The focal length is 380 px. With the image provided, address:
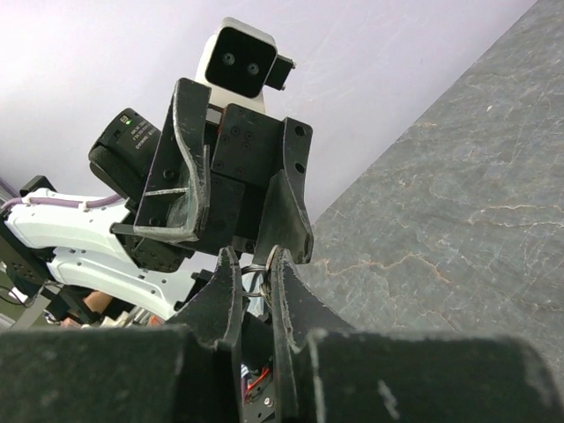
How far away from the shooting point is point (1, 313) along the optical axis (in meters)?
0.778

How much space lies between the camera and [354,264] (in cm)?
53.0

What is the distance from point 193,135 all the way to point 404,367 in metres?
0.196

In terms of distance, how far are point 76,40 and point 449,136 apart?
632mm

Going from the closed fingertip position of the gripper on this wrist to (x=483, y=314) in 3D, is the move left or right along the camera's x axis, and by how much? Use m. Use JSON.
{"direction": "right", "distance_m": 0.179}

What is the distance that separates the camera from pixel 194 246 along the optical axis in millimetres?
233

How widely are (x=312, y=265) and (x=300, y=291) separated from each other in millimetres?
530

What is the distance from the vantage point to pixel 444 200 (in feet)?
1.547

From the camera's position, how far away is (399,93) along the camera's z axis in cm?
72.7

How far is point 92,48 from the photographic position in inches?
25.48

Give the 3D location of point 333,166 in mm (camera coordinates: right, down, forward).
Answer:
(102, -91, 767)

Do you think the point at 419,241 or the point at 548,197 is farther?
the point at 419,241

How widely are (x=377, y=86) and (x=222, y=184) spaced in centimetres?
56.4

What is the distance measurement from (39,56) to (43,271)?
1.325ft

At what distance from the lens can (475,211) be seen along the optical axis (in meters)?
0.418

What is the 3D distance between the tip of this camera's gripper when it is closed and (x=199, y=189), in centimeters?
4.6

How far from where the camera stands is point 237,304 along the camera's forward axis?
0.092m

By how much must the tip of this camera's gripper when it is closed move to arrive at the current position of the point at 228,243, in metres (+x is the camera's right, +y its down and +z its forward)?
(-0.026, 0.003, 0.093)

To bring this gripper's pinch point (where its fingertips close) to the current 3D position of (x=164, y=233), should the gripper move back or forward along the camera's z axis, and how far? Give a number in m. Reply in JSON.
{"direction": "forward", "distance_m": 0.037}

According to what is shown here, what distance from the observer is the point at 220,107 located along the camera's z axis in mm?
262

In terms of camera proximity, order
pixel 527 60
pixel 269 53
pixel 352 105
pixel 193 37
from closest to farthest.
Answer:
pixel 269 53, pixel 527 60, pixel 193 37, pixel 352 105

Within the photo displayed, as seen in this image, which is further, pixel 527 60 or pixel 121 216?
pixel 527 60

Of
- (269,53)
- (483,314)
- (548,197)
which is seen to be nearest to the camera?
(269,53)

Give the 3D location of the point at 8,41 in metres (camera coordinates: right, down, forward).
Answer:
(-0.473, -0.293, 0.631)

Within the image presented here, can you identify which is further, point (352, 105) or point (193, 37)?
point (352, 105)

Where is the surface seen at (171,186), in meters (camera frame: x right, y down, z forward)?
(-0.066, -0.015, 0.225)

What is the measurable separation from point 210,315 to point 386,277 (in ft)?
1.338
